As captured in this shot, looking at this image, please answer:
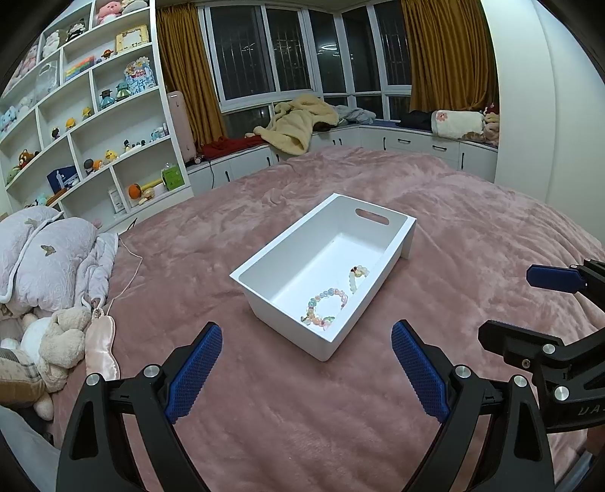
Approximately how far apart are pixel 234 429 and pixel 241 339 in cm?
15.4

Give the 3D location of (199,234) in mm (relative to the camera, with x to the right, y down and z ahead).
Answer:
(-357, -89, 725)

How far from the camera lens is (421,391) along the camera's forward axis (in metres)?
0.078

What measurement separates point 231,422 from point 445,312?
384mm

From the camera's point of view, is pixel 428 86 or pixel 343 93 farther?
pixel 343 93

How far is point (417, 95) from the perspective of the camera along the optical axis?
1752 millimetres

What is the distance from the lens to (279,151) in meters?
1.698

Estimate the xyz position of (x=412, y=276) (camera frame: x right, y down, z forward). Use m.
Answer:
(0.210, 0.030, 0.418)

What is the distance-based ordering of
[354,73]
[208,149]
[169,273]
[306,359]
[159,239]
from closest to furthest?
1. [306,359]
2. [169,273]
3. [159,239]
4. [208,149]
5. [354,73]

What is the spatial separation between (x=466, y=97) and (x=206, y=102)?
2.341m

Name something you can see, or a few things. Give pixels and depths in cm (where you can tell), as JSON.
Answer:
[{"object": "pale bead bracelet", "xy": [355, 278]}, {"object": "pink sleep mask", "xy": [100, 347]}, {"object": "multicoloured bead bracelet", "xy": [324, 307]}, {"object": "white plastic bin", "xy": [287, 248], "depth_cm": 40.9}]

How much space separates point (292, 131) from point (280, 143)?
0.221 m

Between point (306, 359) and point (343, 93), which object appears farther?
point (343, 93)

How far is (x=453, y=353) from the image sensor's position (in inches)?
11.40

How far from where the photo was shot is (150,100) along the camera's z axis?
32.09 inches

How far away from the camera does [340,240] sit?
0.532m

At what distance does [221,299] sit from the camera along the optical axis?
42.9 cm

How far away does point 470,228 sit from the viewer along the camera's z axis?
504 millimetres
